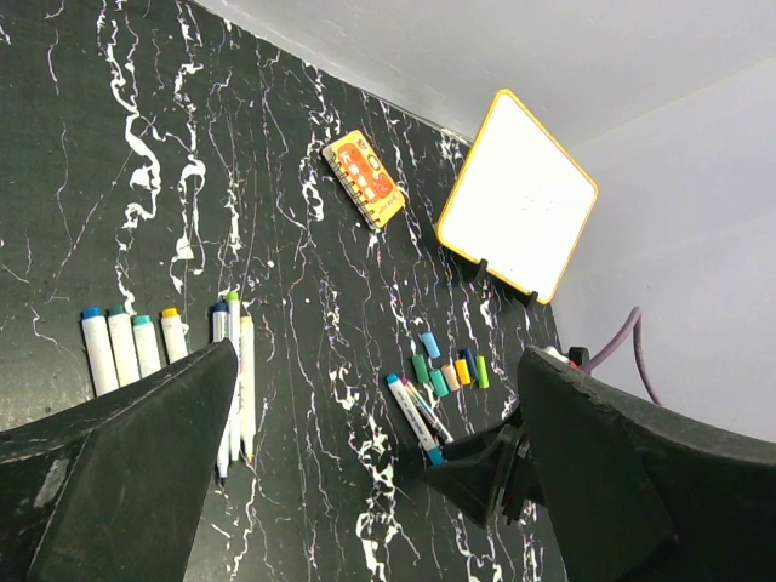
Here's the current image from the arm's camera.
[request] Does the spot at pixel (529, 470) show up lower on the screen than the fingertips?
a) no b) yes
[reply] b
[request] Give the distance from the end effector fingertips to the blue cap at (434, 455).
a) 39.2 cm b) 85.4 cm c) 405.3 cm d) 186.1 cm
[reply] a
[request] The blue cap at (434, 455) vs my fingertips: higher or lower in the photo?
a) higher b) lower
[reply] b
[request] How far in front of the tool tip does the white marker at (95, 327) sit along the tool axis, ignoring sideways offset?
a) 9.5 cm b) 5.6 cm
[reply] a
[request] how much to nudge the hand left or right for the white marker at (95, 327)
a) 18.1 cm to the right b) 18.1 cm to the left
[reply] b
